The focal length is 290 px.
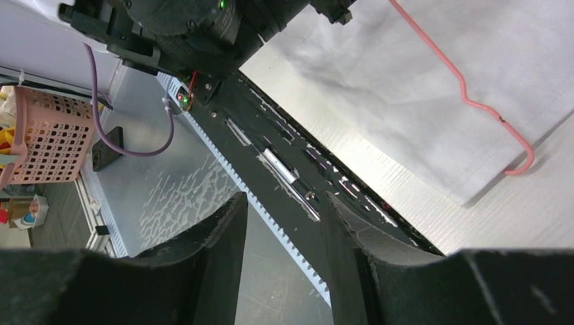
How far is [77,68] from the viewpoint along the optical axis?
710 mm

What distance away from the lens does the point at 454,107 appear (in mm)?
283

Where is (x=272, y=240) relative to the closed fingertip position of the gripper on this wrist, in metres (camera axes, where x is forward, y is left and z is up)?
(0.253, 0.016, -0.088)

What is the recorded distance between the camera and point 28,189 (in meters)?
4.01

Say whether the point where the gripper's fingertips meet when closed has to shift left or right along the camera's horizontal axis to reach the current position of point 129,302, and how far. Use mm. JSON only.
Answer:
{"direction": "left", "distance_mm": 20}

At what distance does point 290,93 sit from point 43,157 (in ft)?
2.42

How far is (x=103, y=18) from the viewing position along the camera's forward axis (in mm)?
221

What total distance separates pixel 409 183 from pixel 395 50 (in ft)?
0.49

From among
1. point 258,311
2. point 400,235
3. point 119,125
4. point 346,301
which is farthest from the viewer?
point 119,125

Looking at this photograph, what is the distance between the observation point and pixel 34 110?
27.15 inches

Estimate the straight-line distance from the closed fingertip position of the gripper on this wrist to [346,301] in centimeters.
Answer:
7.7

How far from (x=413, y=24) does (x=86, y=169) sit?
89.3cm

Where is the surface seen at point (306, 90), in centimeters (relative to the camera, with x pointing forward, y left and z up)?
(39.3, -2.8, 9.8)

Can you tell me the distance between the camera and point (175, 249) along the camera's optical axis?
75 mm

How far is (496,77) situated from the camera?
26.5cm

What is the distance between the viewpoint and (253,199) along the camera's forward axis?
1.412 ft

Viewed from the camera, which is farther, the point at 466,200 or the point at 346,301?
the point at 466,200

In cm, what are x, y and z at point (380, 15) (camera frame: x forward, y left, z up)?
(33.8, -11.1, 17.2)

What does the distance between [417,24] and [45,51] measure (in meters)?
0.77

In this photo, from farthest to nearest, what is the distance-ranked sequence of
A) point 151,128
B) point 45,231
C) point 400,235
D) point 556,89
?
1. point 45,231
2. point 151,128
3. point 400,235
4. point 556,89

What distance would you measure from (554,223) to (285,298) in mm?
290

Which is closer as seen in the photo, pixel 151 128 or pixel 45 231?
pixel 151 128

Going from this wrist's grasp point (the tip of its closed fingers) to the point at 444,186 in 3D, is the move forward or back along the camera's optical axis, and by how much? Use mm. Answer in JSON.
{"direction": "forward", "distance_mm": 132}

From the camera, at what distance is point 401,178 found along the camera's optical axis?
309 mm

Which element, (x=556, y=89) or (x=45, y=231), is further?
(x=45, y=231)

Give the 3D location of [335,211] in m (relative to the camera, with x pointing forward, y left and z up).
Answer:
(0.113, -0.019, -0.019)

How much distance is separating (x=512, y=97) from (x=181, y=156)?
0.50m
